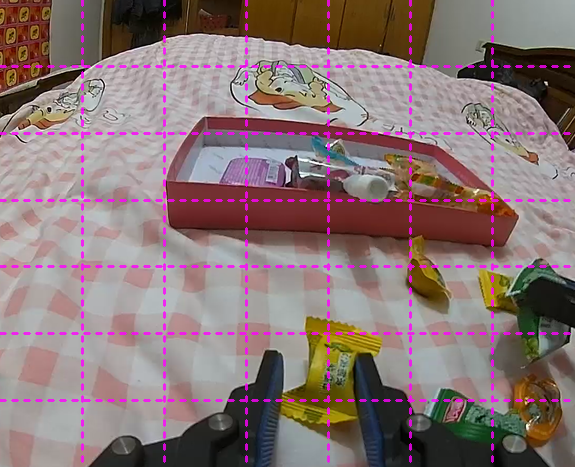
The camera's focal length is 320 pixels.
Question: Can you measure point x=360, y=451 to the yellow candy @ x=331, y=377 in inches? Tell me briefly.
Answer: Straight line: 1.3 in.

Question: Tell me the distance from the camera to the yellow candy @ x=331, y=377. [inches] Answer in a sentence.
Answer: I'd say 4.3 in.

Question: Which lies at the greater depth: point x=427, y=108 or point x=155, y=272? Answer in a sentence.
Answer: That would be point x=427, y=108.

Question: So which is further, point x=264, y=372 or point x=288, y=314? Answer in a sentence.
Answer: It's point x=288, y=314.

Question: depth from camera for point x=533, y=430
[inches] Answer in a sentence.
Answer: The camera is 3.8 in from point x=533, y=430.

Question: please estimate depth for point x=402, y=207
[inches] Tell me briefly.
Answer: Approximately 8.2 in.

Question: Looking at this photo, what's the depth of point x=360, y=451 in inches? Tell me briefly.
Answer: About 3.9 in.

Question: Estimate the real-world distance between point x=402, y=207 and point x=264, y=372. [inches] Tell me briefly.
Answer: ~6.0 in

